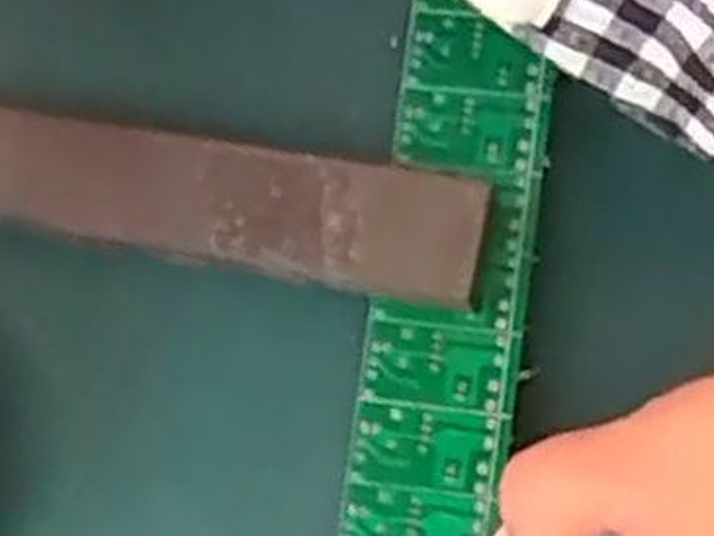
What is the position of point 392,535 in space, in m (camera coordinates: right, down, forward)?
(0.009, 0.065, 0.326)

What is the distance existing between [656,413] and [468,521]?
61 millimetres

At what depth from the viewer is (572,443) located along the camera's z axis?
29.7cm

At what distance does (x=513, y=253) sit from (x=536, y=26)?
0.200ft

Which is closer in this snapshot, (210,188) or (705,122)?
(705,122)

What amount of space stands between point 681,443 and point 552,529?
0.04m

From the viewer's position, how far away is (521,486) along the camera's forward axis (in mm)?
301

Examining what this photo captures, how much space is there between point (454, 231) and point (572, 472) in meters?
0.07

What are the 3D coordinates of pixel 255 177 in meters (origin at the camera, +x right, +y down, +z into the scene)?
(-0.025, -0.022, 0.333)

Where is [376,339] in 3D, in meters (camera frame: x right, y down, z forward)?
(0.005, 0.018, 0.335)

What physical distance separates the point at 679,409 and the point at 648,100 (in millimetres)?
72

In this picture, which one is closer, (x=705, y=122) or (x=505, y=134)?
(x=705, y=122)

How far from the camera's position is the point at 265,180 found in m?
0.33

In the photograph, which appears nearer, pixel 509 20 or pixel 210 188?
pixel 509 20

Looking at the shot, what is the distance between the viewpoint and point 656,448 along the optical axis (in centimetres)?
28.4

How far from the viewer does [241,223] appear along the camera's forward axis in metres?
0.33

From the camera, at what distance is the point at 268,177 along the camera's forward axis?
0.33 metres

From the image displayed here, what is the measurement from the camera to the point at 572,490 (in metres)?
0.29

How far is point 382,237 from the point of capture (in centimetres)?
32.6

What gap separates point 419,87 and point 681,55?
0.09 meters

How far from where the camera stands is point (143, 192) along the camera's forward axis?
33.9 centimetres
